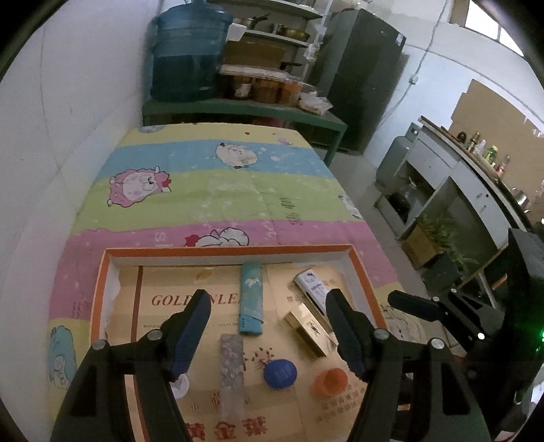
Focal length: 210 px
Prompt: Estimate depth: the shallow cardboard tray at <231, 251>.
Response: 22.0 cm

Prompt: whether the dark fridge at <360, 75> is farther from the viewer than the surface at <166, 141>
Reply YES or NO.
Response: YES

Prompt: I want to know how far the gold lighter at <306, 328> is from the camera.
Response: 18.8 cm

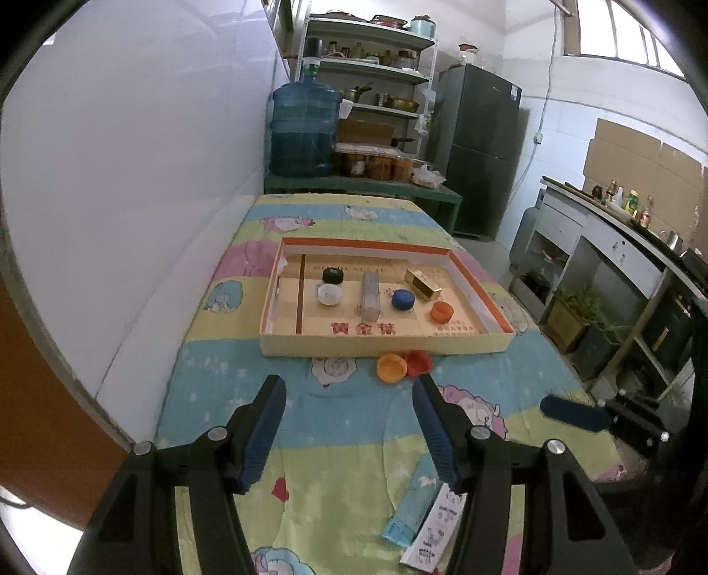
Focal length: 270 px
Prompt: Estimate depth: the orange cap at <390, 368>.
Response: 27.0 cm

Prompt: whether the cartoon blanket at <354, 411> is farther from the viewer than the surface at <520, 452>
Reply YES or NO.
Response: YES

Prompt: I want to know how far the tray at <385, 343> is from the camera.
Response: 27.4 cm

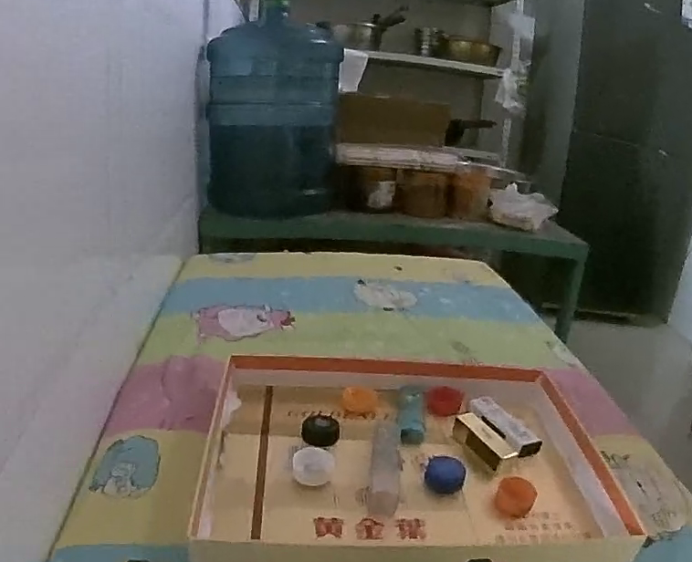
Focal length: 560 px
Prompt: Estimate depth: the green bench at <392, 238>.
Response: 111.3 cm

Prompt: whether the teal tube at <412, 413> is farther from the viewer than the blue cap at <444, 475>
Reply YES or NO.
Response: YES

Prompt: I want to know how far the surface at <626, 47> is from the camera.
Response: 185.2 cm

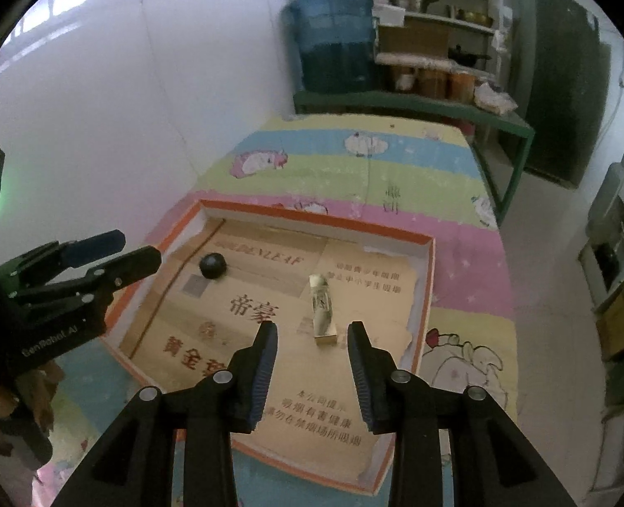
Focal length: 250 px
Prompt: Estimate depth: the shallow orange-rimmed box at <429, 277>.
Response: 20.4 cm

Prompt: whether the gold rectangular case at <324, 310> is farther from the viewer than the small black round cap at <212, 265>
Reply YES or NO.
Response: NO

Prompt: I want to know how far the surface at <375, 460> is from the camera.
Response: 13.2 cm

